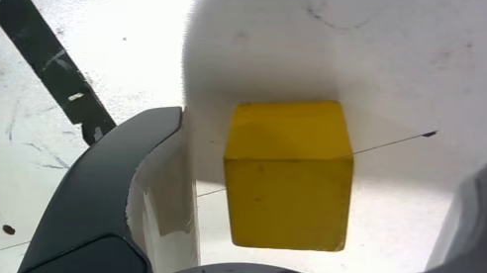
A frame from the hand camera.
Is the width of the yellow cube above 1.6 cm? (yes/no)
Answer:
yes
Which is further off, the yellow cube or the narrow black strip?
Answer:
narrow black strip
